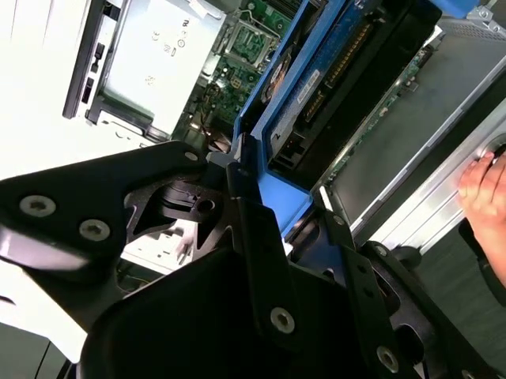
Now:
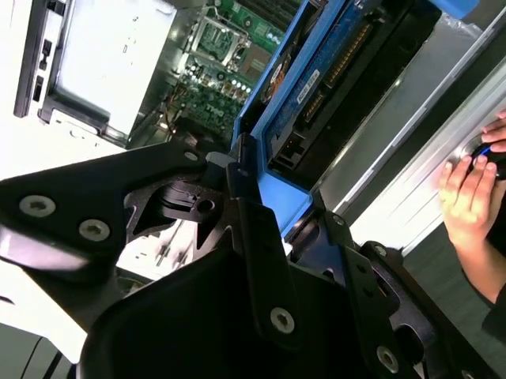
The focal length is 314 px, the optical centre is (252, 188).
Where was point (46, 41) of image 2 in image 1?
[99, 45]
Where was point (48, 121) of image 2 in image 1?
[95, 122]
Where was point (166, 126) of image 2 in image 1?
[197, 127]
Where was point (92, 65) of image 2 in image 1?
[140, 68]
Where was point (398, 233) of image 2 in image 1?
[415, 232]
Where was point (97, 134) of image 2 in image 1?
[142, 135]
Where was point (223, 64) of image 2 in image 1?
[254, 66]
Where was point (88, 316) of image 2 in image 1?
on the gripper
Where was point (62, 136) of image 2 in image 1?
[107, 137]
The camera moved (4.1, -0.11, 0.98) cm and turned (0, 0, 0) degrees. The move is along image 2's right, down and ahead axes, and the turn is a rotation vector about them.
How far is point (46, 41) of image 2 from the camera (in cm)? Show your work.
In image 1: (99, 45)
Lens distortion: small
With the camera's turn undone = (99, 45) rotated by (0, 0, 0) degrees = (99, 45)
Parallax in x = 99 - 46 = 53 px
Pixels from centre = 99 - 252 = -153 px
Depth = (focal length * move right - pixels from centre * move ahead) / parallax = (314 * 4.1 - (-153) * 0.98) / 53 = (1287.4 - (-149.94)) / 53 = 1437.34 / 53 = 27.1 cm
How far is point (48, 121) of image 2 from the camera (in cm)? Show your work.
In image 1: (95, 122)
Lens distortion: small
With the camera's turn undone = (95, 122) rotated by (0, 0, 0) degrees = (95, 122)
Parallax in x = 95 - 48 = 47 px
Pixels from centre = 95 - 252 = -157 px
Depth = (focal length * move right - pixels from centre * move ahead) / parallax = (314 * 4.1 - (-157) * 0.98) / 47 = (1287.4 - (-153.86)) / 47 = 1441.26 / 47 = 30.7 cm
